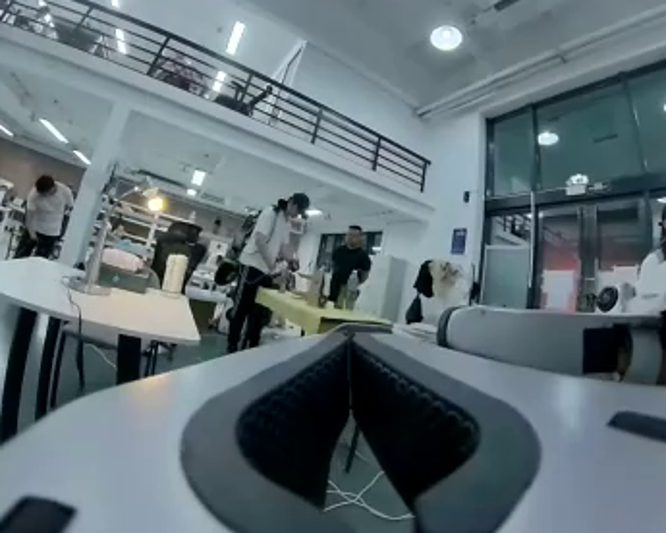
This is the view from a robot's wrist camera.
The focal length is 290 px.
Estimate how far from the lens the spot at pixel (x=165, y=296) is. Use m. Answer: I'd estimate 1.179 meters.
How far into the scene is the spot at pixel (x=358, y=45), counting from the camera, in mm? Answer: Depth: 4251 millimeters.
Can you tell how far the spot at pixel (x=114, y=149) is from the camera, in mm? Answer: Depth: 2792 millimeters.
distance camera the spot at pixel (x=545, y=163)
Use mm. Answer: I'd say 3731 millimeters.
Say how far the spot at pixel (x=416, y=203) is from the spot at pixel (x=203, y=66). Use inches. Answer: I get 169.9 inches.
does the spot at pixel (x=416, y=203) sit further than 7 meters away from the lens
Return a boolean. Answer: false
